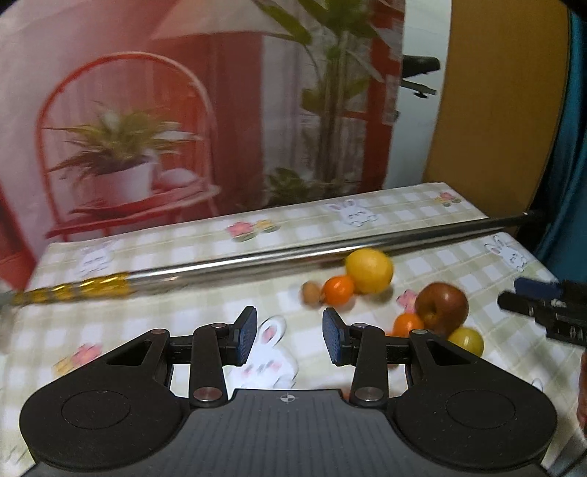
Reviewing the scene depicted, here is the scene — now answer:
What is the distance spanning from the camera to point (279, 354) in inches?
11.43

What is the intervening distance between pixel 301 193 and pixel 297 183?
40mm

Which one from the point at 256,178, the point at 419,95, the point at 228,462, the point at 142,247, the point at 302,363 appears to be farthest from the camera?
the point at 419,95

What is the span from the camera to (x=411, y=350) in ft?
0.272

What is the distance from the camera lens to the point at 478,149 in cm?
54.2

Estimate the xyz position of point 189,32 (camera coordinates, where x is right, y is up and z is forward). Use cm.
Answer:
(-20.0, 44.7, 41.2)

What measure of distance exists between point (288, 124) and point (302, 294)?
0.475 meters

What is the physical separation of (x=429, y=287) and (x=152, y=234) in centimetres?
45.1

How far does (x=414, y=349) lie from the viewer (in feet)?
0.260

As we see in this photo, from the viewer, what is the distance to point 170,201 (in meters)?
0.644

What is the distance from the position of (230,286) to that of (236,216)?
18.8 cm

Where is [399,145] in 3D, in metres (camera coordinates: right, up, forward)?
(0.507, 0.457, 1.098)

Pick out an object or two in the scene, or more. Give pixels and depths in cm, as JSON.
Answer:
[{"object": "yellow-green fruit", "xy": [468, 340], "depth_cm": 23.8}, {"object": "long metal pole", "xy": [278, 258], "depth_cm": 37.5}, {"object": "brown longan", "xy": [312, 292], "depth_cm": 33.1}, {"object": "yellow lemon", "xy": [368, 270], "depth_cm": 32.6}, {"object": "dark red apple", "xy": [442, 308], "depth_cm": 26.7}]

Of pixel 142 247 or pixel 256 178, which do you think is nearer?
pixel 142 247

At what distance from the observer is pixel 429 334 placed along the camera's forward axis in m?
0.089

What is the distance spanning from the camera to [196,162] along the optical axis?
0.615 meters

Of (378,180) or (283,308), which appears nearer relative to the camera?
(283,308)

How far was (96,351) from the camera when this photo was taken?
27.0 centimetres
